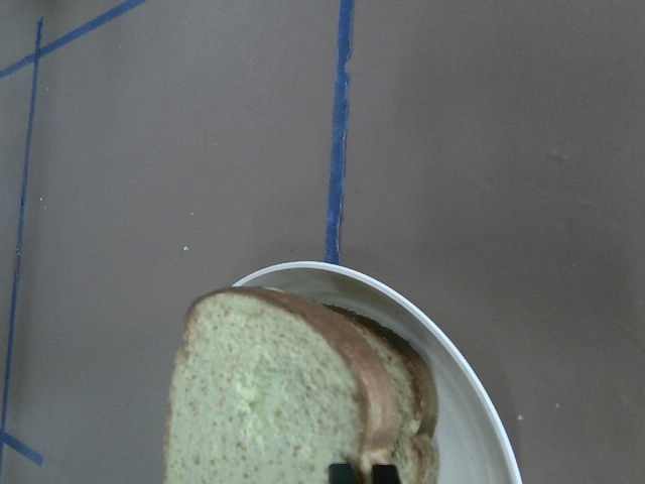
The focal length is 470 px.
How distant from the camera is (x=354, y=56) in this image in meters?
0.254

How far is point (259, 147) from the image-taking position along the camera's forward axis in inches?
11.53

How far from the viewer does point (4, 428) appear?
1.596 ft

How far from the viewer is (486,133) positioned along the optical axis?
20.7cm

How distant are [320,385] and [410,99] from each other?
0.148m

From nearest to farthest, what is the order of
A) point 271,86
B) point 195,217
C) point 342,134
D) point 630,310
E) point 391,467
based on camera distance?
point 391,467 → point 630,310 → point 342,134 → point 271,86 → point 195,217

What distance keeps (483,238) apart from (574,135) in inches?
2.14

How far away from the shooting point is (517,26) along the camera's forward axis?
203 millimetres

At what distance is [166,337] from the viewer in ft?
1.097

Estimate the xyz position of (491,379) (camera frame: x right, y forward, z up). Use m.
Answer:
(0.071, 0.197, -0.059)

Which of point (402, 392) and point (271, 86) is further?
point (271, 86)

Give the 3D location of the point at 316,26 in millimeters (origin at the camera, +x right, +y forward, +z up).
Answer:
(-4, 272, 125)

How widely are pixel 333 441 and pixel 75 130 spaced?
0.413 metres

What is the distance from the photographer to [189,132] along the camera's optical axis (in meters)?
0.337

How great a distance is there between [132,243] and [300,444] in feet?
0.870

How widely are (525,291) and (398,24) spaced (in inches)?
5.78

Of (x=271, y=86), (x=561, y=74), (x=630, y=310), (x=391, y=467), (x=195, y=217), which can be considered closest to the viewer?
(x=391, y=467)

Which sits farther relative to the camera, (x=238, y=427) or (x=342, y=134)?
(x=342, y=134)

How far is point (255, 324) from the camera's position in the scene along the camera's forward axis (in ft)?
0.563

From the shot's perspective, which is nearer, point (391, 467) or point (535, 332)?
point (391, 467)

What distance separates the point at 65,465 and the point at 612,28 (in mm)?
494

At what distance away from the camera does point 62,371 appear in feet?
1.380

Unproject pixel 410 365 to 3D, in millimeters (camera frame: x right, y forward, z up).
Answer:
(37, 197, -53)
